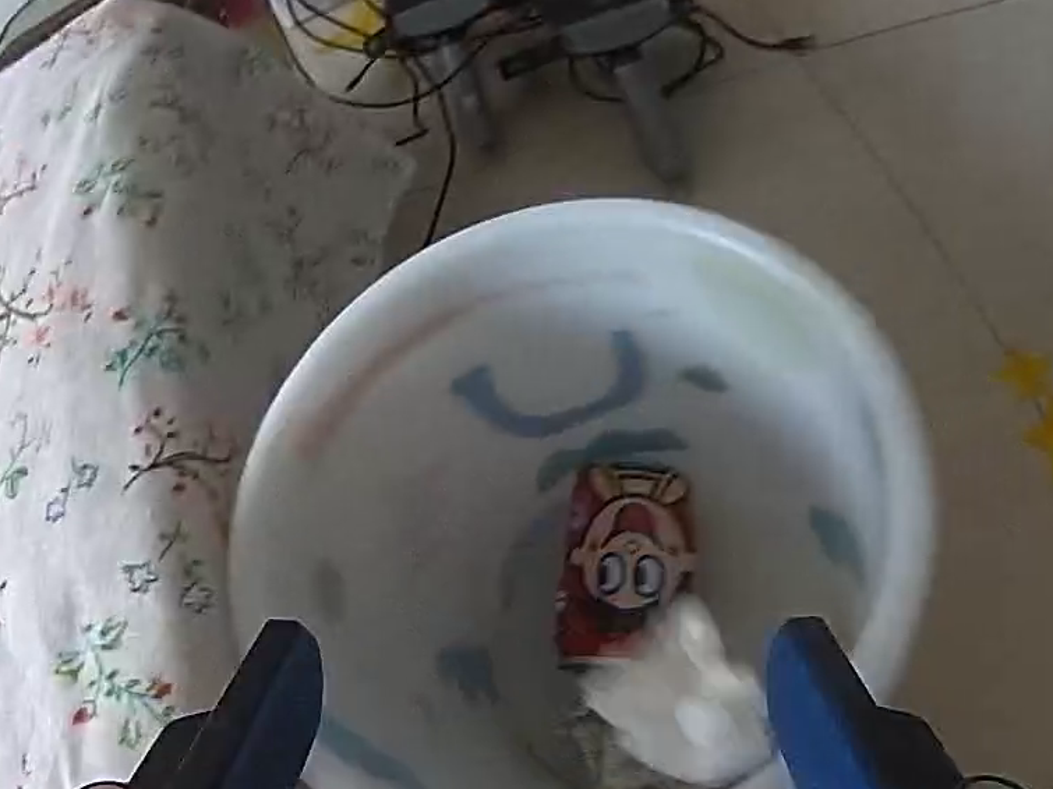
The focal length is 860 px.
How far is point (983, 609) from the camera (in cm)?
45.2
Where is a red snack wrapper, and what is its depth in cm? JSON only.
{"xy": [624, 549], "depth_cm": 34.2}
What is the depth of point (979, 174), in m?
0.586
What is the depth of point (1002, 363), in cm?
51.6
